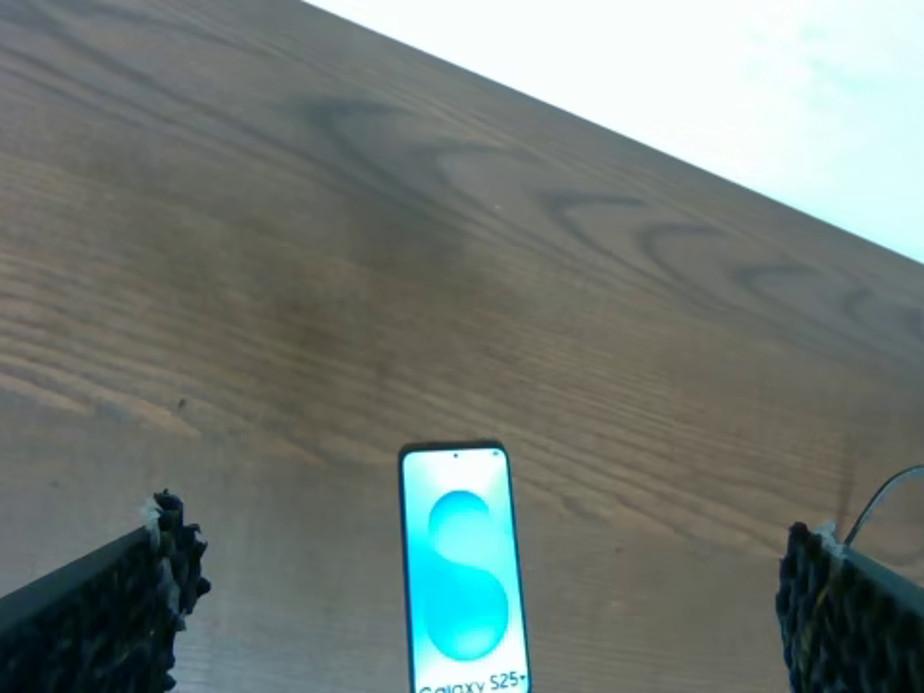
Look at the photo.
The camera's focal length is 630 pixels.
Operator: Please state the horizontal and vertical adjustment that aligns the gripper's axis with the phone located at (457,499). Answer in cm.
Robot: To line the gripper up with the phone located at (457,499) in its own frame, it should move 2.4 cm to the left and 19.5 cm down.
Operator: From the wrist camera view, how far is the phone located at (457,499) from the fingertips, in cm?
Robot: The phone located at (457,499) sits 31.8 cm from the gripper's fingertips.
